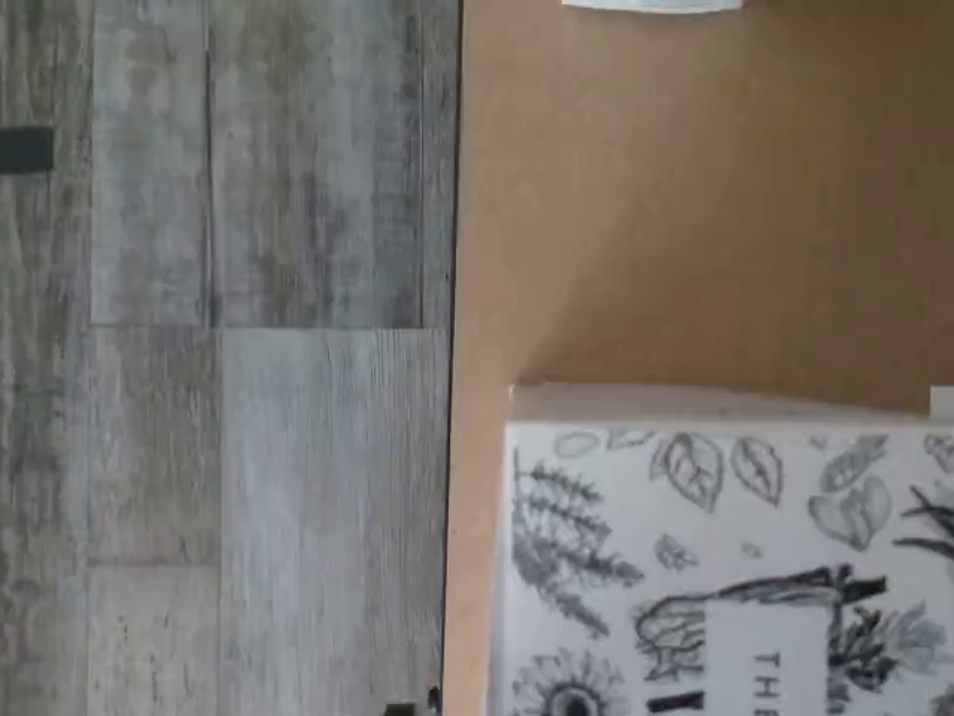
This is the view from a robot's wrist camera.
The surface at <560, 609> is 182 mm above the table.
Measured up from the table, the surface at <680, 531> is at 183 mm.
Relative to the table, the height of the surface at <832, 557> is 184 mm.
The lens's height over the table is 294 mm.
